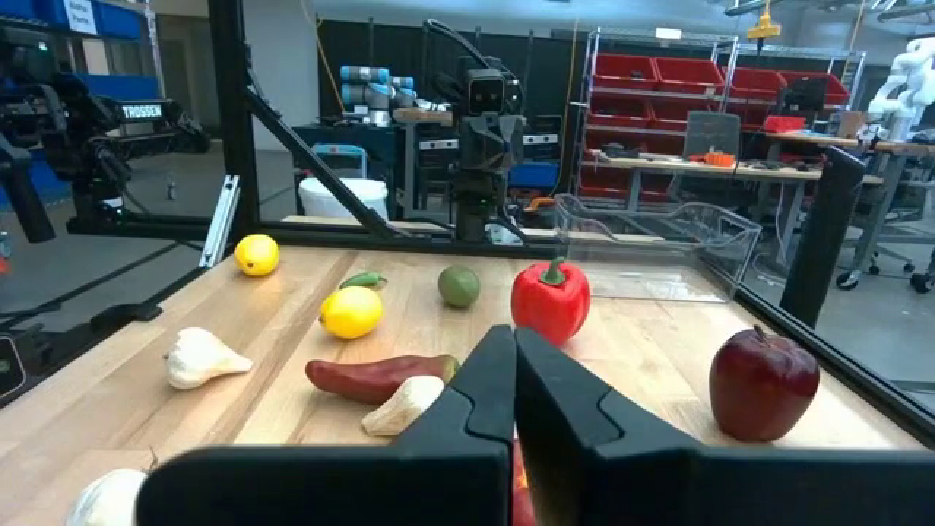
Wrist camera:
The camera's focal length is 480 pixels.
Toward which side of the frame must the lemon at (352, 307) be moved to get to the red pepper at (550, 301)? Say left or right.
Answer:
right
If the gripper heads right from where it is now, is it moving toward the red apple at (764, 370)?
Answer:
yes
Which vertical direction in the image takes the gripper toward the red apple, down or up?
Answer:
down
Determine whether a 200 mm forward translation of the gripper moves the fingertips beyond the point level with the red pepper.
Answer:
no
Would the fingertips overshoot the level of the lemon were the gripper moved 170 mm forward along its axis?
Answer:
no
